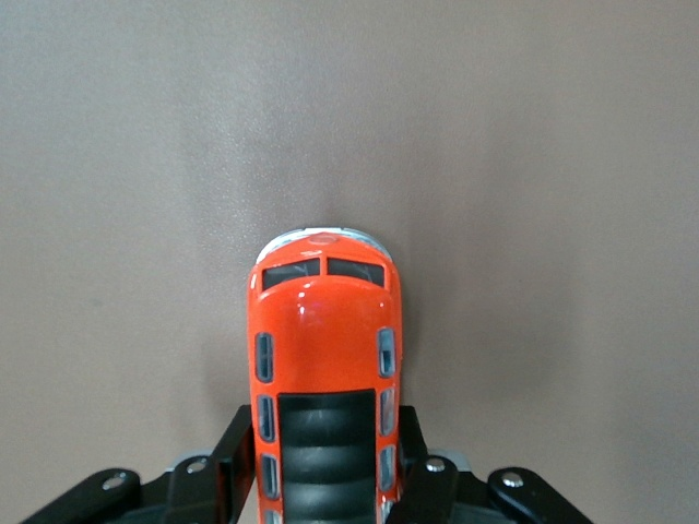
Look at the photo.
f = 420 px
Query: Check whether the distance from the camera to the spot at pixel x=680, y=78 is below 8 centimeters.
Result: no
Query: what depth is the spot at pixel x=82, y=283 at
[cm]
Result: It's roughly 16.3 centimeters from the lens.
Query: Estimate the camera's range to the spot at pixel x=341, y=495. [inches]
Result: 4.5 inches.
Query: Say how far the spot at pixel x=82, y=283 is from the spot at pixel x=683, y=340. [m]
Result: Somewhere around 0.243 meters.
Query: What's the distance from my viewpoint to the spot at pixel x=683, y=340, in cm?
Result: Roughly 17.4 centimeters from the viewpoint.
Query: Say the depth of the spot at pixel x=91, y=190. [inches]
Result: Close to 6.3 inches.
